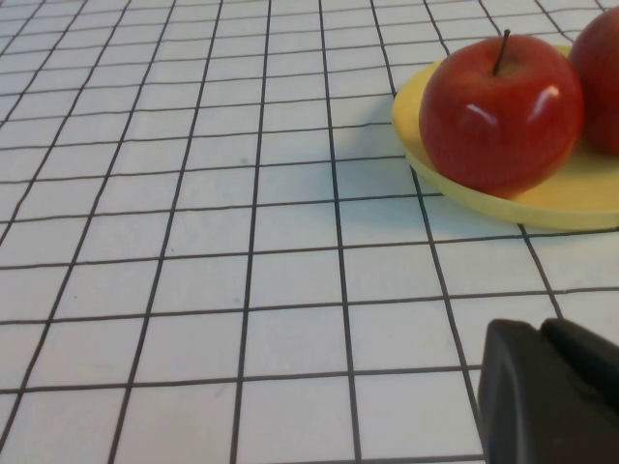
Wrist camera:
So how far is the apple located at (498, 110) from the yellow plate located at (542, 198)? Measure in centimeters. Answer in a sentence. A straight line from the apple located at (498, 110) to the yellow plate located at (542, 198) would be 7.0 cm long.
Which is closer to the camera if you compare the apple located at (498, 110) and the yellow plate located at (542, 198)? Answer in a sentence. Comparing how far the apple located at (498, 110) and the yellow plate located at (542, 198) are from the camera, the nearer is the apple.
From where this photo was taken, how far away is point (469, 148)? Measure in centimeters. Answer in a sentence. Point (469, 148) sits 29.4 cm from the camera.
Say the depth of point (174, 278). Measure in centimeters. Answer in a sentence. The camera is separated from point (174, 278) by 30.6 cm.
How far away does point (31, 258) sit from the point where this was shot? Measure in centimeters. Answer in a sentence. Point (31, 258) lies at roughly 32.8 cm from the camera.
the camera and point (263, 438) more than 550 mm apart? No
